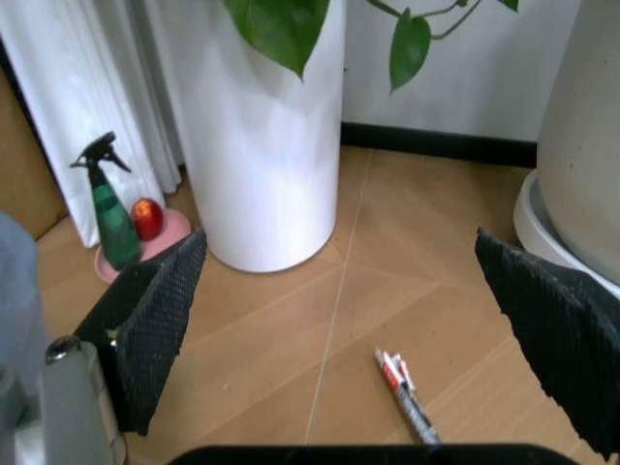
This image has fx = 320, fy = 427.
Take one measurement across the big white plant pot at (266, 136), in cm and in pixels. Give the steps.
Physical size ≈ 32.4 cm
Opposite edges: (179, 136), (339, 136)
Size in pixels = 339 - 179 = 160 px
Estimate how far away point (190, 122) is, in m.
0.579
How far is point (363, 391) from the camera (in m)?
0.533
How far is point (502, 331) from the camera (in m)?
0.589
